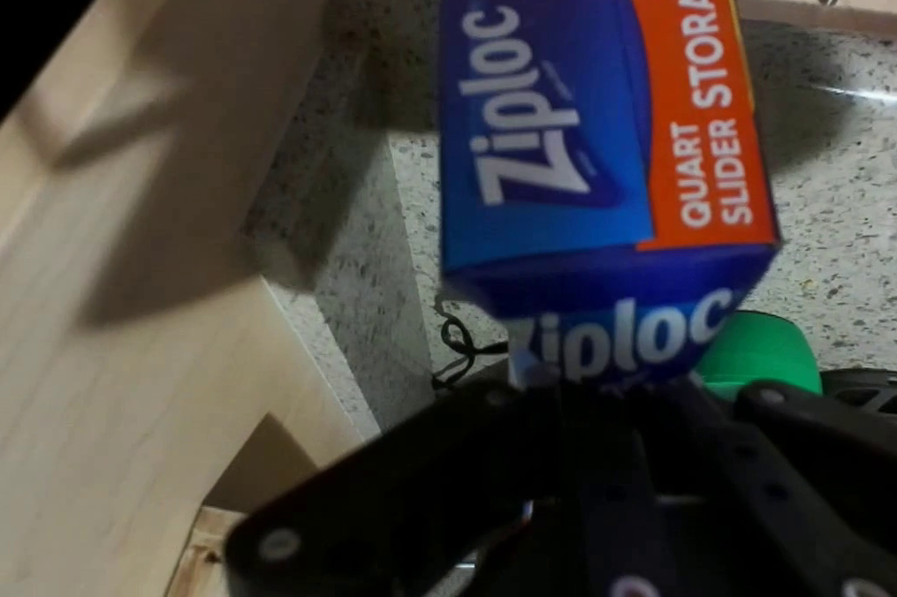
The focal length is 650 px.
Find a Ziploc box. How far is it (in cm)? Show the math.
Pixel: (613, 238)
Endpoints: (442, 175), (764, 170)
Span in the image = √((764 - 442)² + (175 - 170)²) = 322 px
True span ≈ 4.8 cm
Depth = focal length × true span / span in the image = 650 × 4.8 / 322 = 9.7 cm
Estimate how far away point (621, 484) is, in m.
0.090
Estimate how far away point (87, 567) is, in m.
0.184
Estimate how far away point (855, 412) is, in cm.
11.8
